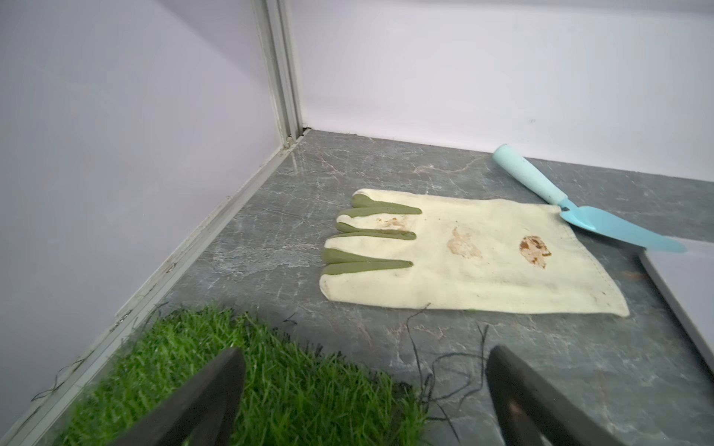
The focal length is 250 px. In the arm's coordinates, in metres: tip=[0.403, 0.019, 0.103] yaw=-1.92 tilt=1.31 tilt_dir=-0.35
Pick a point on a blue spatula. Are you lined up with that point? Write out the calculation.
Blue spatula: at (596, 220)
Where the gripper would land, going straight down: (359, 410)
Error right in the image ≈ 0.261 m
Error up in the image ≈ 0.167 m
Image right, in the arm's axes = (cos(yaw), sin(yaw)) = (cos(-1.92), sin(-1.92)) = (-0.342, -0.940)
Image up, in the arm's axes = (-sin(yaw), cos(yaw)) = (0.940, -0.342)
Move = error right * image right + error up * image up = 0.261 * (-0.342, -0.940) + 0.167 * (0.940, -0.342) = (0.068, -0.302) m
Goal = tip + move = (0.403, 0.019) + (0.068, -0.302) = (0.471, -0.283) m
Distance to move = sqrt(0.068^2 + (-0.302)^2) = 0.310 m
Lined up (within 0.02 m)? 0.310 >= 0.02, so no
